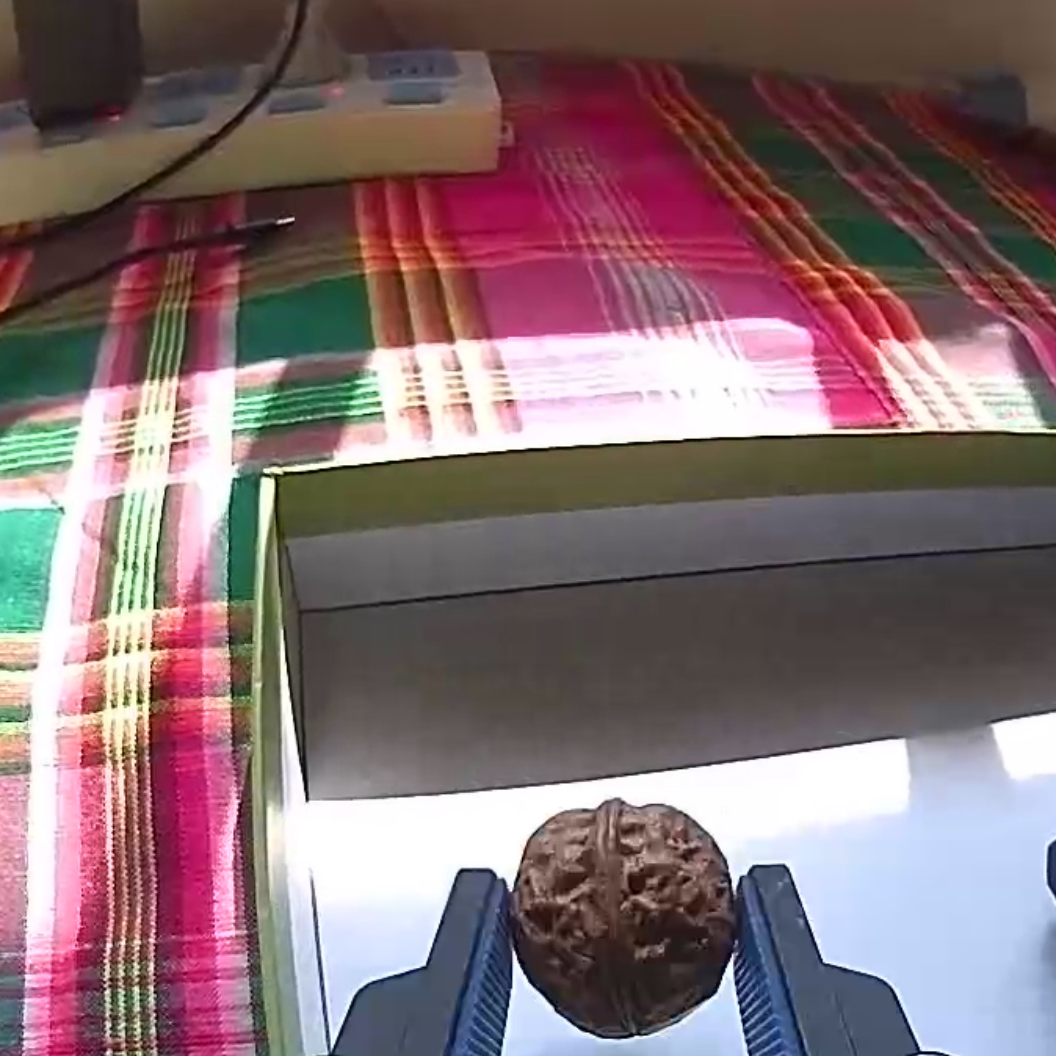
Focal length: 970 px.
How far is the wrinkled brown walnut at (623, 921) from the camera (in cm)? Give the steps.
Real size ≈ 3.0 cm
Endpoints: (611, 799), (635, 1035)
Size in pixels = sqrt((635 - 611)^2 + (1035 - 799)^2) = 237 px
Distance from the camera = focal length * real size / size in pixels = 970 * 3.0 / 237 = 12.3 cm
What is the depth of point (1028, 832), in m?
0.16
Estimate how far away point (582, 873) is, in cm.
11.4
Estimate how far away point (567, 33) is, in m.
0.39
